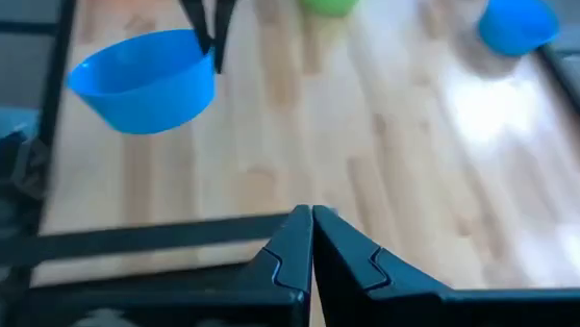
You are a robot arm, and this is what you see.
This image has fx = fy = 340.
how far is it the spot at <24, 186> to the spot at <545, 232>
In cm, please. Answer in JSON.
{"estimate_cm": 57.1}
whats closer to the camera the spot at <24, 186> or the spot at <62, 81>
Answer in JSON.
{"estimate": "spot at <24, 186>"}
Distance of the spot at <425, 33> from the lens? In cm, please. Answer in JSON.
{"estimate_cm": 55.4}
